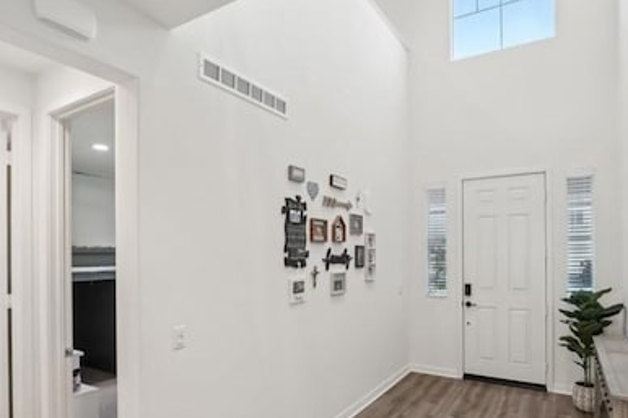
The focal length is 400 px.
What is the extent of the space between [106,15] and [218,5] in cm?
47

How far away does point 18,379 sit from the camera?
2.50 m

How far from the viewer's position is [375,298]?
13.2ft

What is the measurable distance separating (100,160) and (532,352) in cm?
570

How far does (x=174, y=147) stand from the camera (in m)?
2.15

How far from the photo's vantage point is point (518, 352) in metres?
4.10

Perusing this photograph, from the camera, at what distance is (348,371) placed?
3.46m

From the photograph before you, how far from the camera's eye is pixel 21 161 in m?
2.65

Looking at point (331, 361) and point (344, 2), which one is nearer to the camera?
point (331, 361)

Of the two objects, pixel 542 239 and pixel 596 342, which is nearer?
pixel 596 342

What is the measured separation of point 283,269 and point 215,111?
3.63ft

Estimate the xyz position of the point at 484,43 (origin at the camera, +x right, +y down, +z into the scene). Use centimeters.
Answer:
(209, -197, 490)

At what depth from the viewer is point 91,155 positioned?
16.9ft

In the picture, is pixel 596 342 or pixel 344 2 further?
pixel 344 2

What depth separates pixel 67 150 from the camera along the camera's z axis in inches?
104

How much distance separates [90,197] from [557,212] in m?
6.25

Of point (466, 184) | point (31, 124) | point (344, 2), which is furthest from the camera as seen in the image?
point (466, 184)

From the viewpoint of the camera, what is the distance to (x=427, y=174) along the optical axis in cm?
497

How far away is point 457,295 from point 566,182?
67.1 inches

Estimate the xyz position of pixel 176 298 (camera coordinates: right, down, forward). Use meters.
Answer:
(-0.69, 0.47, 2.07)

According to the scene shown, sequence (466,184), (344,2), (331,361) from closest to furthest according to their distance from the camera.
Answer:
(331,361) < (344,2) < (466,184)

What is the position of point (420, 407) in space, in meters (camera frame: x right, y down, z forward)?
(1.05, 1.93, 3.58)

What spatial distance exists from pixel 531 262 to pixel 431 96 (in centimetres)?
235
